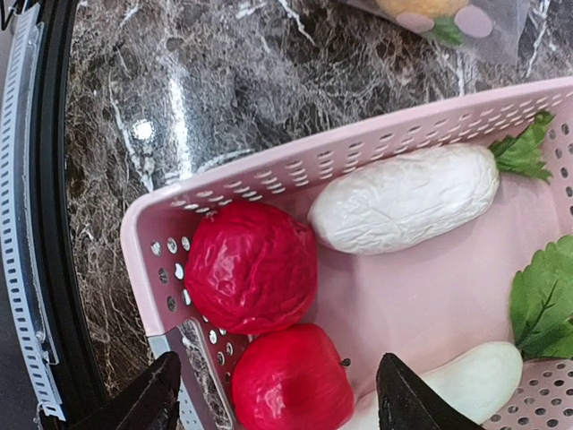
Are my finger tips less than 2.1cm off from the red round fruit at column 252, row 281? no
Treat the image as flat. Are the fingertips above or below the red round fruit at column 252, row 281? below
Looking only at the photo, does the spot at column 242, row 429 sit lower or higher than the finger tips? lower
